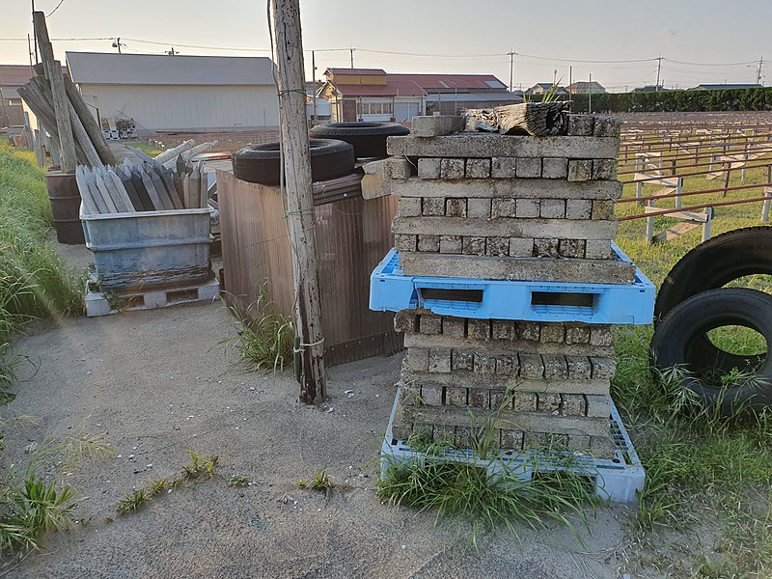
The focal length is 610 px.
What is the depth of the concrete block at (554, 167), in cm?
294.9
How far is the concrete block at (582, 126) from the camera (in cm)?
289.8
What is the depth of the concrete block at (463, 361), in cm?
326.4
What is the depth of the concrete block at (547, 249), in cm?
307.2
